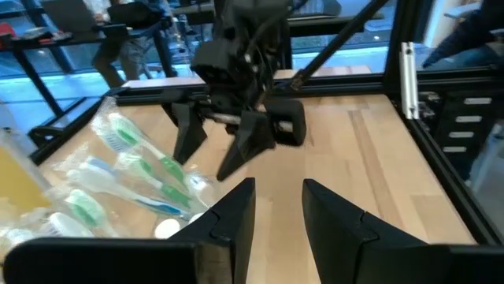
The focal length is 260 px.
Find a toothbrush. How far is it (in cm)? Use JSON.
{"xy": [128, 132], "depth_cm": 20.1}
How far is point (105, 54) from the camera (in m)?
2.532
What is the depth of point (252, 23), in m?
0.277
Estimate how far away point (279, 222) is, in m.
0.340
